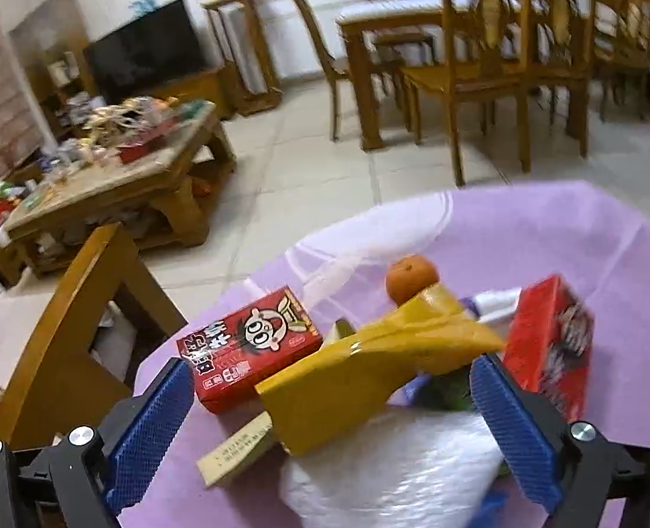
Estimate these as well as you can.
**Question:** Distance of point (230, 60) from camera < 700 centimetres? True or false?
**Answer:** true

**Question:** Which is nearer to the camera, would you say: point (192, 277) or point (271, 10)?
**Answer:** Point (192, 277) is in front.

**Question:** What distance is point (222, 416) from the camera at? Give it in cm. Roughly is fine.
**Answer:** Roughly 21 centimetres from the viewpoint.

**Question:** From the camera, how far is point (435, 71)? Give it in cm. Roughly is fine.
**Answer:** Maybe 146 centimetres.

**Question:** Is it point (595, 416) or point (97, 62) that's farther from the camera?
**Answer:** That would be point (97, 62).

**Question:** Could you work out the distance between point (595, 416) and point (435, 71)? Give it in cm. Roughly is fine.
**Answer:** That's roughly 166 centimetres.

